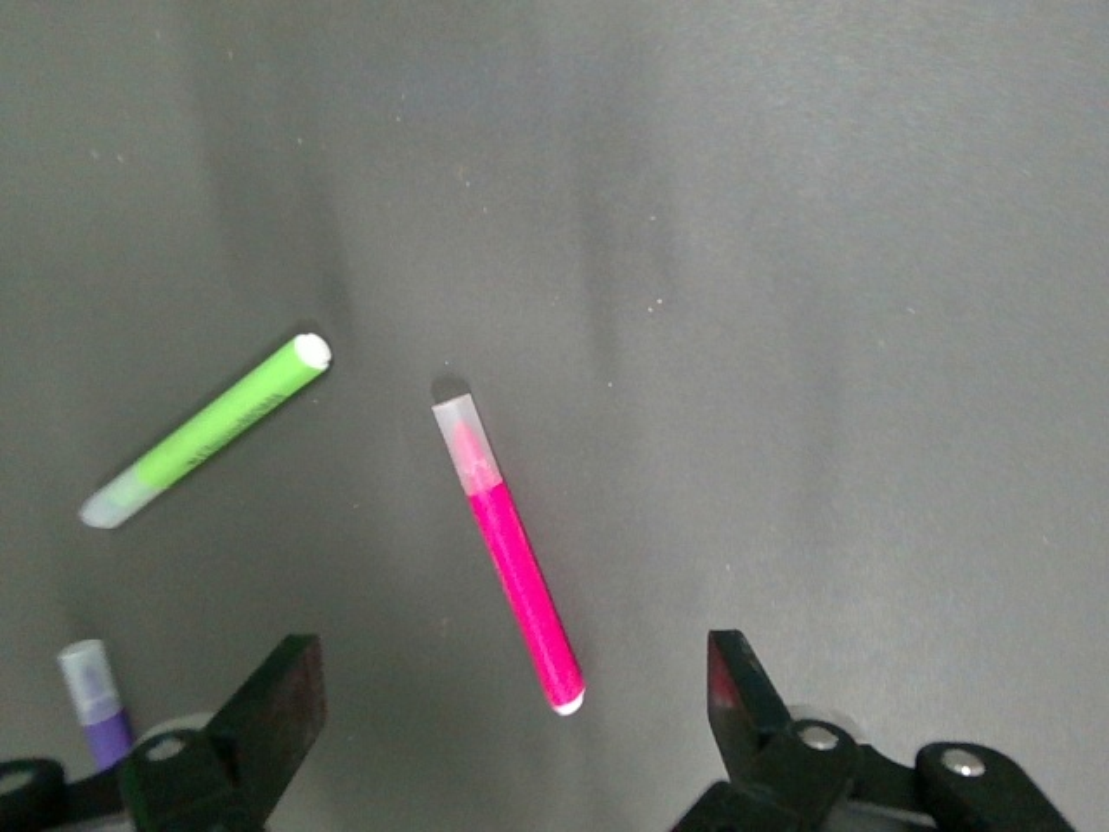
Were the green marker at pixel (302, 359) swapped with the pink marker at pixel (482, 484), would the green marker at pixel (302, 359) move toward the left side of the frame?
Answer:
No.
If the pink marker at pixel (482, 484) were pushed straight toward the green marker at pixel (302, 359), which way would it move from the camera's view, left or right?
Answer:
Left.
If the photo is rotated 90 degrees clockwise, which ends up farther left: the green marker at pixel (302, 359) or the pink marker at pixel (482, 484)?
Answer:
The pink marker.
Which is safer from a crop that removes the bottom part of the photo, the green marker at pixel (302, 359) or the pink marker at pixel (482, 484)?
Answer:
The green marker.
